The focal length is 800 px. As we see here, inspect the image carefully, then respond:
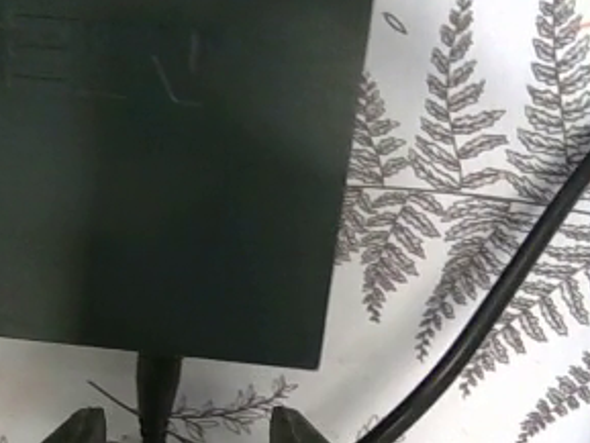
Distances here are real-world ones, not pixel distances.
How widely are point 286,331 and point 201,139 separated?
0.117ft

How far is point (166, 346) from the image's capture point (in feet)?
0.453

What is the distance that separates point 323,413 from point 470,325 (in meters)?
0.035

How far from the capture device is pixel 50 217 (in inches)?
5.15

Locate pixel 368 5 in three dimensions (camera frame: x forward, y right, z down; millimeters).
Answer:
(125, 10, -31)

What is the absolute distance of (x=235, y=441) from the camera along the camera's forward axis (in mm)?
170

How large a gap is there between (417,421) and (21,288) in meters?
0.088

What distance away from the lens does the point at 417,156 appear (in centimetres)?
15.8

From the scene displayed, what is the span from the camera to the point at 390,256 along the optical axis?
0.532ft

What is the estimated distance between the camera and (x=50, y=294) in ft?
0.440

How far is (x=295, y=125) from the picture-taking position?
0.425 feet

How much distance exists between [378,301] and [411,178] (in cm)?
2.5

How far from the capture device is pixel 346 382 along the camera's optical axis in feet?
0.552

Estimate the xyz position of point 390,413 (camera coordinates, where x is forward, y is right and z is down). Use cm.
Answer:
(16.7, 2.0, 4.0)

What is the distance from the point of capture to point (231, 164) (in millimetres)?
130

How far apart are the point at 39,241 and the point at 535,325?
0.099m

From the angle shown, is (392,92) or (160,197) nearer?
(160,197)

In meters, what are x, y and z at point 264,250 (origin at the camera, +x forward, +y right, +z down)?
(0.134, -0.005, 0.005)

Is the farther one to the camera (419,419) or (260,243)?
(419,419)

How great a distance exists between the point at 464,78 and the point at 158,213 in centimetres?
6.3
